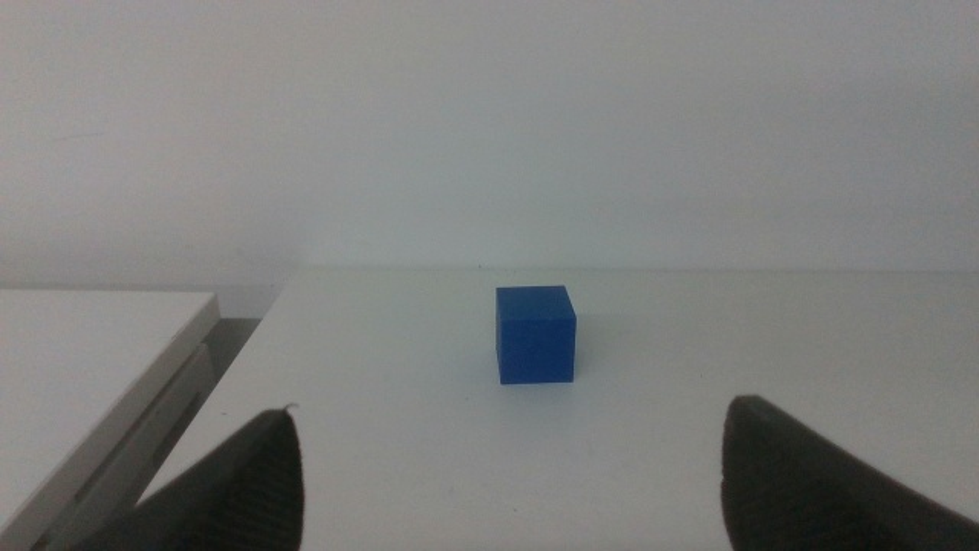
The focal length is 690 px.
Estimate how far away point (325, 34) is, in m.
0.552
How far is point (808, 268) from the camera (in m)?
0.631
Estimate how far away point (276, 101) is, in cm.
57.6
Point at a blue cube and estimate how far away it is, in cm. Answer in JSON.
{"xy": [536, 312], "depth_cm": 44.7}
